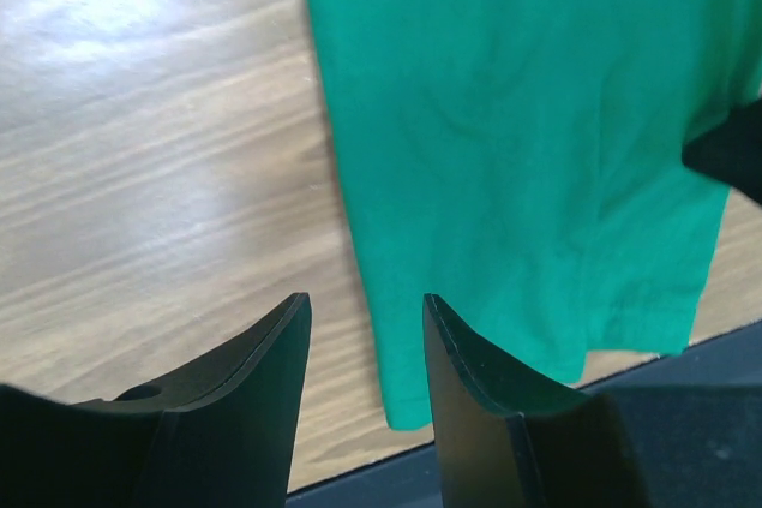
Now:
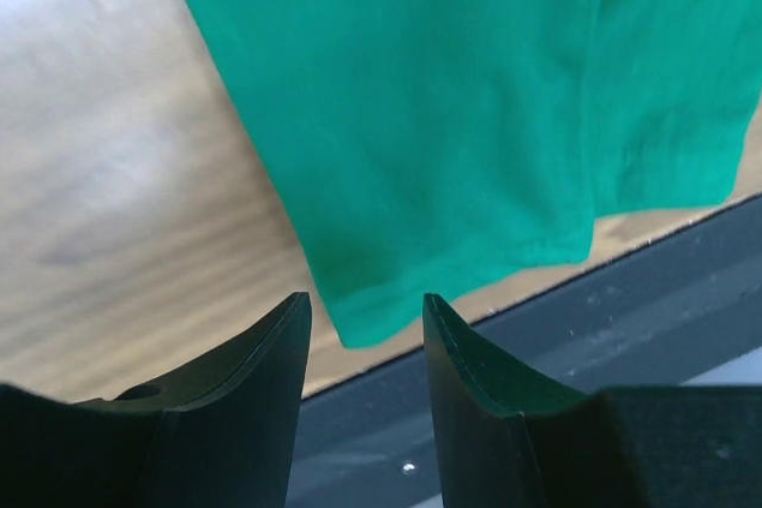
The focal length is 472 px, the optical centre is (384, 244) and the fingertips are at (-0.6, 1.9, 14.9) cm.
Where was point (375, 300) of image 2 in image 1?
[420, 394]
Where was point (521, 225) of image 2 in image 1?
[532, 350]
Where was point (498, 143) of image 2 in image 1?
[523, 294]
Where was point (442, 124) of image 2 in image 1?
[488, 279]
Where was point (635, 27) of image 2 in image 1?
[621, 227]
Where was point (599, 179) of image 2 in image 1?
[591, 324]
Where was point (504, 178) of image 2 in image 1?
[524, 317]
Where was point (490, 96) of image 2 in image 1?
[522, 266]
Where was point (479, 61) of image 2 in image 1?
[518, 244]
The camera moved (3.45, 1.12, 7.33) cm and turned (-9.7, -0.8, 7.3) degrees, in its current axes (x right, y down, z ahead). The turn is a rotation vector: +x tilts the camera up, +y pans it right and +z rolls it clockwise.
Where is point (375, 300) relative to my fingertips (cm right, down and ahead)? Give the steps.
Same point in image 1: (420, 394)
Lens distortion: small
With the camera's turn undone = (420, 394) rotated by (9.7, 0.8, -7.3) degrees = (438, 304)
Shift in x = 438 − 375 = 63 px
Pixels from centre = 438 − 384 = 54 px
Depth = (focal length × move right − pixels from centre × move ahead) / shift = (472 × 3.45 − 54 × 7.33) / 63 = (1628.4 − 395.82) / 63 = 1232.58 / 63 = 19.6 cm
Right of the camera = (x − centre x) × depth / focal length = (375 − 384) × 19.6 / 472 = -0.4 cm
Down from the camera = (y − centre y) × depth / focal length = (300 − 244) × 19.6 / 472 = 2.3 cm
From the fingertips = (right, down, depth) − fingertips = (-0.4, 2.3, 19.6) − (-0.6, 1.9, 14.9) = (0.2, 0.4, 4.7) cm
Would the fingertips close on that exact spot? no
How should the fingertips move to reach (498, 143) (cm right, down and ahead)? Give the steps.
Same point in image 1: (523, 294)
Lens distortion: small
With the camera's turn undone = (523, 294) rotated by (9.7, 0.8, -7.3) degrees = (530, 196)
Shift in y = 196 − 143 = 53 px
Pixels from centre = 196 − 244 = -48 px
Depth = (focal length × move down − pixels from centre × move ahead) / shift = (472 × 1.12 − (-48) × 7.33) / 53 = (528.64 − (-351.84)) / 53 = 880.48 / 53 = 16.6 cm
Right of the camera = (x − centre x) × depth / focal length = (498 − 384) × 16.6 / 472 = 4.0 cm
Down from the camera = (y − centre y) × depth / focal length = (143 − 244) × 16.6 / 472 = -3.6 cm
From the fingertips = (right, down, depth) − fingertips = (4.0, -3.6, 16.6) − (-0.6, 1.9, 14.9) = (4.6, -5.5, 1.7) cm
Would the fingertips close on that exact spot? no
